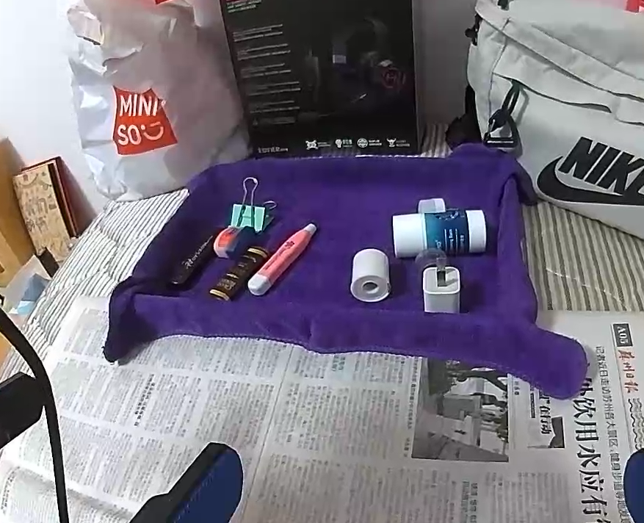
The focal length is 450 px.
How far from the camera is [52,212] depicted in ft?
2.68

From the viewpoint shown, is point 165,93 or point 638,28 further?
point 165,93

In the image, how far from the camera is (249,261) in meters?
0.41

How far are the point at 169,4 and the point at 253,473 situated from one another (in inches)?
19.59

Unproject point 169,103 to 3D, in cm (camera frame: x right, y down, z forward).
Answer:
(-17.4, -17.3, 45.7)

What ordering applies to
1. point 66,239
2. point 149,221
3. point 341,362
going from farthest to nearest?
point 66,239, point 149,221, point 341,362

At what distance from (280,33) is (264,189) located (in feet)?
0.57

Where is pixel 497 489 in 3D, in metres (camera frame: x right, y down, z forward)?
(0.097, 0.132, 0.222)

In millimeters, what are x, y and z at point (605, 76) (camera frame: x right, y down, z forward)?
(238, -177, 322)

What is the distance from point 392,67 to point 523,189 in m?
0.19

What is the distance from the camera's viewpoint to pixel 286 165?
48.2 cm

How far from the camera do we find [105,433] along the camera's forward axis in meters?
0.32

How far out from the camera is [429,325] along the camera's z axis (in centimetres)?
28.4

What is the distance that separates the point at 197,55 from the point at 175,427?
388mm

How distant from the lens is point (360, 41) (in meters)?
0.44

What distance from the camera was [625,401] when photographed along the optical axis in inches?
9.27

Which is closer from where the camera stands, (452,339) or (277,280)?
(452,339)

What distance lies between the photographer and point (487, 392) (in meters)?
0.27

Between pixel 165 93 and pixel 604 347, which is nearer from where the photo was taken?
pixel 604 347

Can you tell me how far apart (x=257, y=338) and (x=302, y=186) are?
193mm

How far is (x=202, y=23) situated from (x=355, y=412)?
0.52m

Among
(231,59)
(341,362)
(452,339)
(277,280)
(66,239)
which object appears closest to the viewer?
(452,339)

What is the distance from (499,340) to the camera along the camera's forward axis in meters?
0.27
